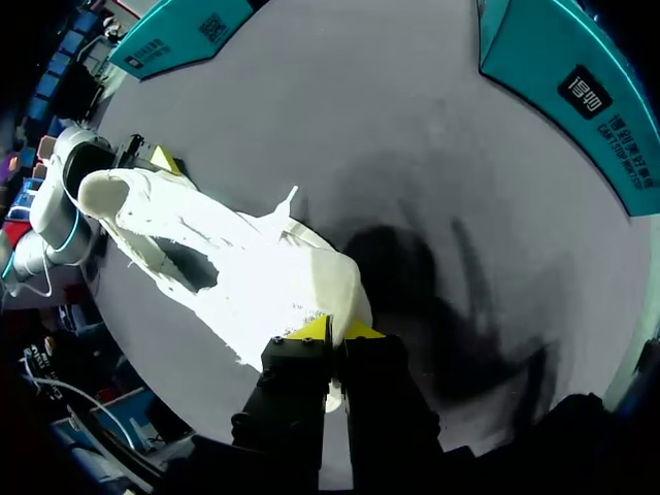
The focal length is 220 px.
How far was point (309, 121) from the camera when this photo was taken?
6.97 inches

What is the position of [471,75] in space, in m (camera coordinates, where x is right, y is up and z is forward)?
(0.142, 0.167, 0.146)

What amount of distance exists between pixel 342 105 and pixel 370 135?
0.041 m

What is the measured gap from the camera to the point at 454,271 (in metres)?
0.149

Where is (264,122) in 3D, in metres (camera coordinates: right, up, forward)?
(-0.069, 0.113, 0.187)

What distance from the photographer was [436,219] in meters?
0.153

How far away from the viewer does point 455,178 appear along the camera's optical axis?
0.151 m

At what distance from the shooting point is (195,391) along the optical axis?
199 mm

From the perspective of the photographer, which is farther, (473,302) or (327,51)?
(327,51)

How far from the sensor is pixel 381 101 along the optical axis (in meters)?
0.165

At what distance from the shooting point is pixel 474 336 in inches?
5.56

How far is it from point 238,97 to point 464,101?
239 millimetres

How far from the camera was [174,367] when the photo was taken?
0.208 metres

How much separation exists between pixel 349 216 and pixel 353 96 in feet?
0.370

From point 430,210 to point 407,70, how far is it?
144 mm

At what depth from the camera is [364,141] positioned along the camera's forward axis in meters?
0.167

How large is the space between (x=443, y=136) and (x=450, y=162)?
24 mm

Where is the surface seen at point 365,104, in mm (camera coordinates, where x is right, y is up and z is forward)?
(27, 118, 167)

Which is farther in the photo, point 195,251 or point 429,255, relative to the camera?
point 195,251

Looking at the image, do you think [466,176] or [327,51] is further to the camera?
[327,51]

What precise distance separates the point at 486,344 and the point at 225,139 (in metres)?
0.321
